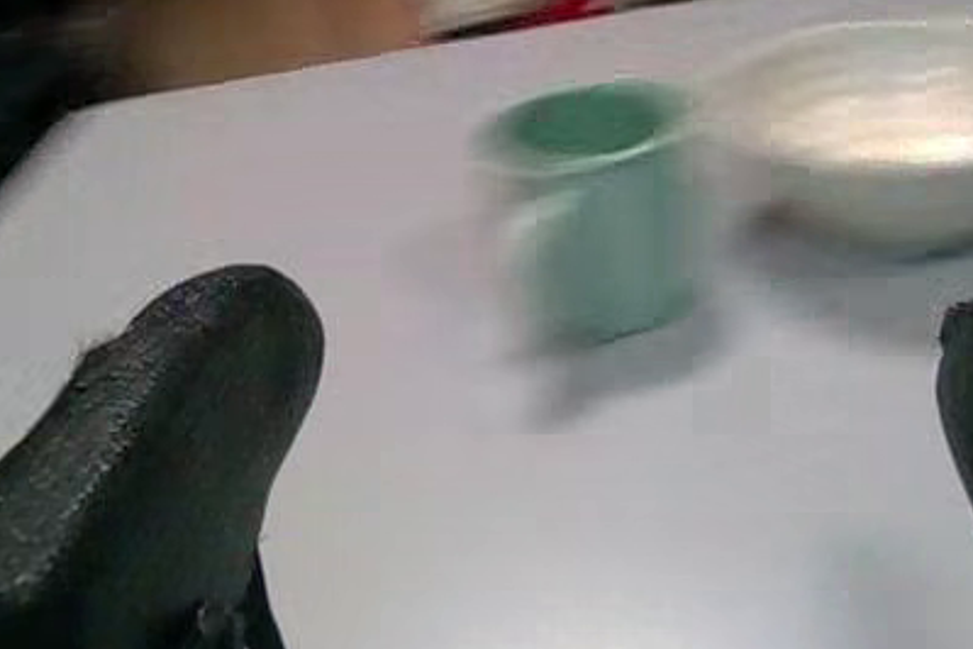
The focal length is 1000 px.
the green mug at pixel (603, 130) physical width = 0.069 metres
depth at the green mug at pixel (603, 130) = 0.396 metres
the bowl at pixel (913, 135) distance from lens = 0.443 metres
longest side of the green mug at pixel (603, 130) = 0.103 metres
